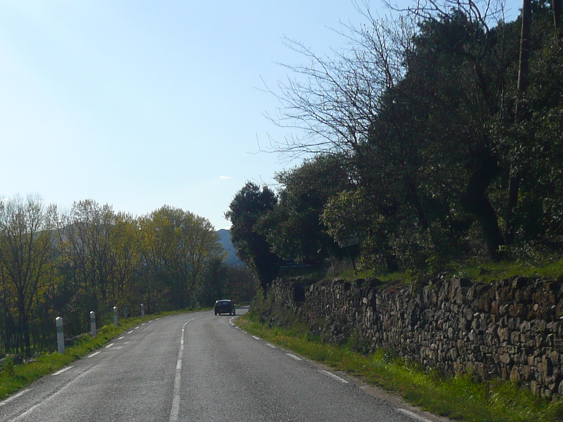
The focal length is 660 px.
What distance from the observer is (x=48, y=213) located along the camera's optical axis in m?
40.2

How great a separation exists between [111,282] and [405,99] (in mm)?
58736

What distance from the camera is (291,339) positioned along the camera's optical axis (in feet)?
74.9

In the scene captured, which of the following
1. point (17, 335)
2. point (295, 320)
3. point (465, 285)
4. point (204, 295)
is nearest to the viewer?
point (465, 285)

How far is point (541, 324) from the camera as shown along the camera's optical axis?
8.46m

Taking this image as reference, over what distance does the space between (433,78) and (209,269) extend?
64316 millimetres

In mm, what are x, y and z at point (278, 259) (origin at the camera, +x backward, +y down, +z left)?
(-48054, 3548, 265)

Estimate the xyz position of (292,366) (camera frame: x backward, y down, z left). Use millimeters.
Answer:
(-14712, 3449, -223)

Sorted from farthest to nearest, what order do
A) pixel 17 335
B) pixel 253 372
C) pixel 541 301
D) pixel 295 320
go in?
1. pixel 17 335
2. pixel 295 320
3. pixel 253 372
4. pixel 541 301

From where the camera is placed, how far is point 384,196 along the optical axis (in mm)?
18274

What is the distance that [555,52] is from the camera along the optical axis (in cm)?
1199

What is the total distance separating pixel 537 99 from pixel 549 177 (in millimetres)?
1733

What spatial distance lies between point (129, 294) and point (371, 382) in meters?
60.9

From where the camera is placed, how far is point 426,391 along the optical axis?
10.2 m

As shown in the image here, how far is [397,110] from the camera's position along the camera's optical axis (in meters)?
16.2

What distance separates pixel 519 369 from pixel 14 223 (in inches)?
1327

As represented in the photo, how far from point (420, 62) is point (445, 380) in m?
8.01

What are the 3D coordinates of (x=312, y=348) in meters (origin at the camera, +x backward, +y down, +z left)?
(-18.64, 3.87, -0.86)

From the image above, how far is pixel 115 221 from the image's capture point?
70247mm

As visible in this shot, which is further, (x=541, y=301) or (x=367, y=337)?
(x=367, y=337)

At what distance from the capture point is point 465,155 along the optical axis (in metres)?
14.9

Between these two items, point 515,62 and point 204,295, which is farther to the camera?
point 204,295
